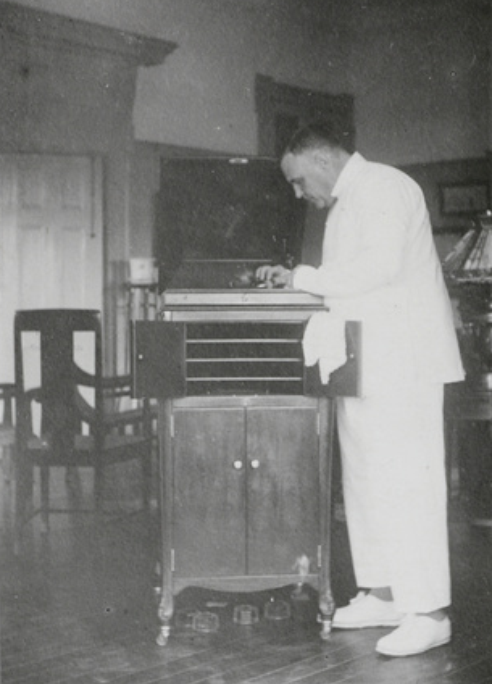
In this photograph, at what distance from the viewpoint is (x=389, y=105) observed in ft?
27.5

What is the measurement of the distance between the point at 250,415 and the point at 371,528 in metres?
0.62

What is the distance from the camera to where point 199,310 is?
3.73 m

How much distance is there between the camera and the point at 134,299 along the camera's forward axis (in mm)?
7595

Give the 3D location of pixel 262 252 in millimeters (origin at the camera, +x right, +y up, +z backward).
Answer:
(83, 463, -5542)

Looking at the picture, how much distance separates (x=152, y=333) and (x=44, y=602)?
4.52 ft

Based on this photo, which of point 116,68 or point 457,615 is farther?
point 116,68

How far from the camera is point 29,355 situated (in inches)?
302

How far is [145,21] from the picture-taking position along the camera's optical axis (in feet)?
24.5

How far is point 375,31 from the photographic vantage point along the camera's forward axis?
839 cm

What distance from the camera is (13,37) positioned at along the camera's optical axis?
6816mm

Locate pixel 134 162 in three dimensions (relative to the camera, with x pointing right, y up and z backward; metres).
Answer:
(-0.79, 1.27, -7.59)

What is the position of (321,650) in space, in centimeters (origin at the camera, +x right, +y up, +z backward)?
(27, -109, -380)

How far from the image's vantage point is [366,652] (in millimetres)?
3783

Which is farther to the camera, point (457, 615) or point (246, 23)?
point (246, 23)

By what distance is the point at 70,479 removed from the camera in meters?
6.41

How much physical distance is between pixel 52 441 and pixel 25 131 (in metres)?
2.79

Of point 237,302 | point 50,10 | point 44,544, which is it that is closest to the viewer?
point 237,302

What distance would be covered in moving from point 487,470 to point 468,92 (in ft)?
11.6

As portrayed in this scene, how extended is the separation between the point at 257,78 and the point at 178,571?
16.2 ft

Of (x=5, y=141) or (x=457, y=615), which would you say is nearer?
(x=457, y=615)

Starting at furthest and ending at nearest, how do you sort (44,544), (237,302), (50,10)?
(50,10) → (44,544) → (237,302)

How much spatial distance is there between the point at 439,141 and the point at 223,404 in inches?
196
